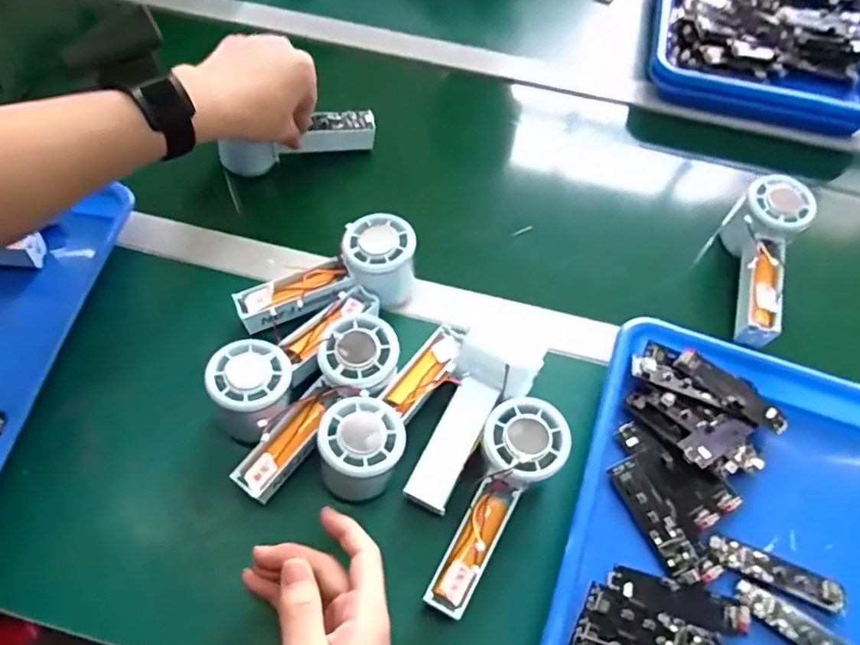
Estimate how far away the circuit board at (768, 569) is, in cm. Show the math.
Edges: (707, 544), (845, 603)
True size ≈ 10.4 cm
Size in pixels = sqrt((845 - 707)^2 + (603 - 544)^2) = 150 px
Focal length ≈ 590 px
Distance from the camera = focal length * true size / size in pixels = 590 * 10.4 / 150 = 40.9 cm
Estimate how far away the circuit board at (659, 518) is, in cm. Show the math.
Edges: (620, 461), (690, 572)
True size ≈ 9.3 cm
Size in pixels = sqrt((690 - 620)^2 + (572 - 461)^2) = 131 px
Distance from the camera = focal length * true size / size in pixels = 590 * 9.3 / 131 = 41.9 cm
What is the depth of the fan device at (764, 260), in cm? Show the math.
Edges: (784, 174), (734, 342)
True size ≈ 15.6 cm
Size in pixels = sqrt((784 - 734)^2 + (342 - 174)^2) = 175 px
Distance from the camera = focal length * true size / size in pixels = 590 * 15.6 / 175 = 52.6 cm
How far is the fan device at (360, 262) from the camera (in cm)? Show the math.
Edges: (232, 295), (413, 261)
True size ≈ 15.1 cm
Size in pixels = sqrt((413 - 232)^2 + (295 - 261)^2) = 184 px
Distance from the camera = focal length * true size / size in pixels = 590 * 15.1 / 184 = 48.4 cm
